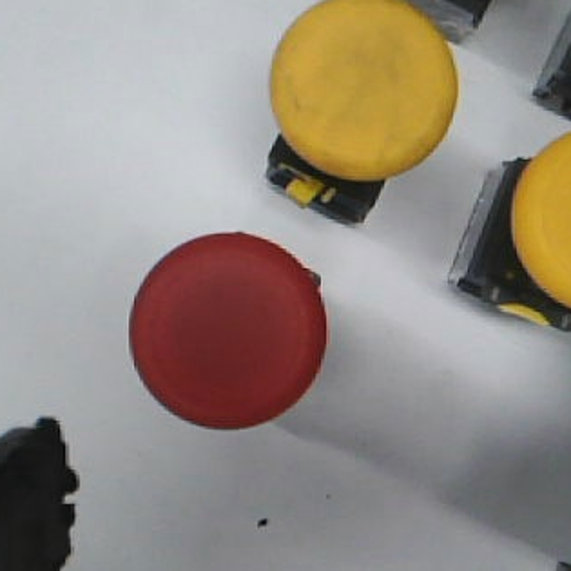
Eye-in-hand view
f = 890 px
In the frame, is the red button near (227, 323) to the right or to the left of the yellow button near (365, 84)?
Left
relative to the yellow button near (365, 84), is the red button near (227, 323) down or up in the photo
Down
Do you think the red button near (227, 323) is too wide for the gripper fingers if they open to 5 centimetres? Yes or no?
No
